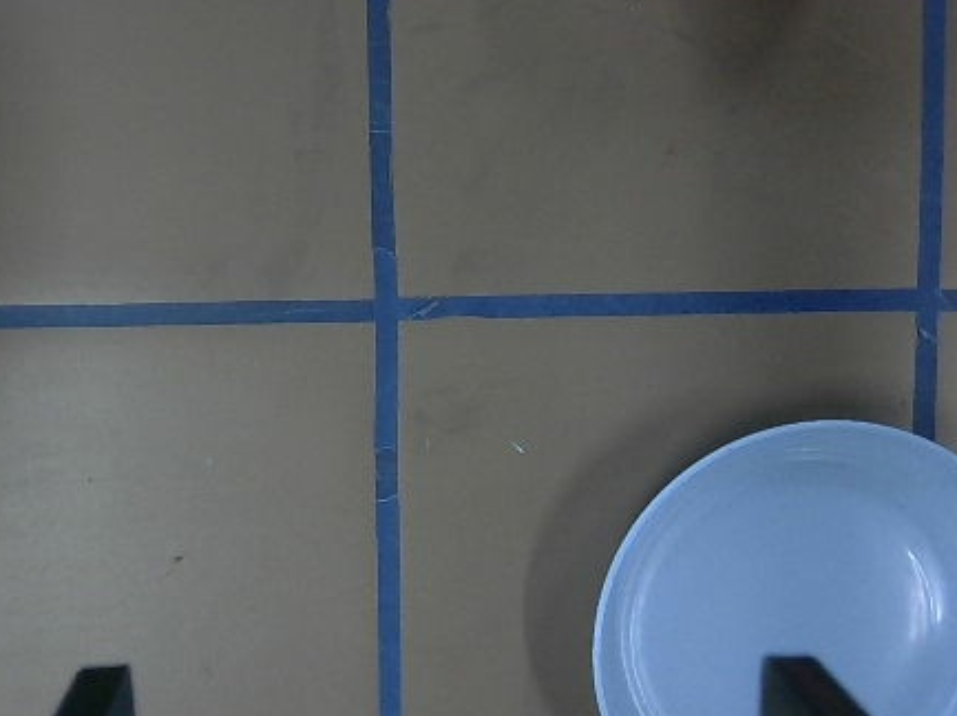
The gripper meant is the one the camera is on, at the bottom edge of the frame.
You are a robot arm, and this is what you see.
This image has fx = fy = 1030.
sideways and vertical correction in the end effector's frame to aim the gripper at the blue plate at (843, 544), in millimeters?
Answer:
Shift 199 mm right and 75 mm down.
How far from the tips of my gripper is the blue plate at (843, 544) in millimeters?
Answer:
362 mm from the fingertips.
